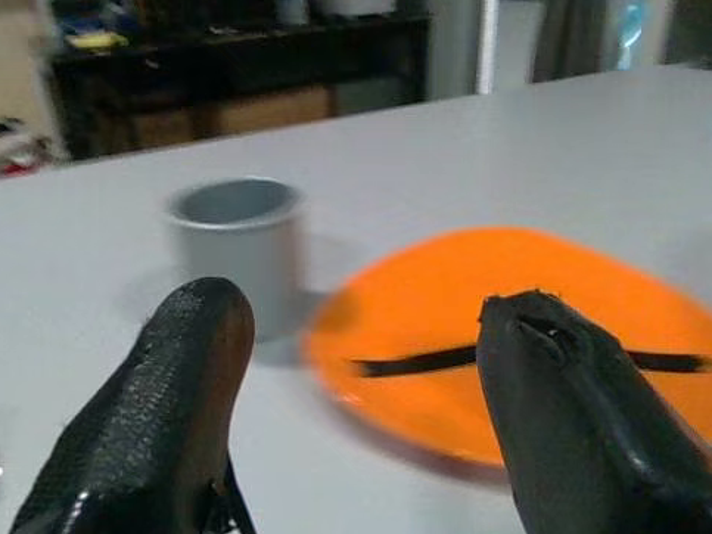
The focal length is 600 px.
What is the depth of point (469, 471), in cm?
26.5
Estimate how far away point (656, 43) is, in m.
1.331
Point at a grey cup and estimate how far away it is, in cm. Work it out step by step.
Pixel: (235, 238)
Endpoints: (179, 263), (303, 256)
Apparent size = sqrt((303 - 179)^2 + (263 - 256)^2) = 124 px
Real size ≈ 7.3 cm
Distance = focal length * real size / apparent size = 600 * 7.3 / 124 = 35.3 cm
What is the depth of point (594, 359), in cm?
7.1
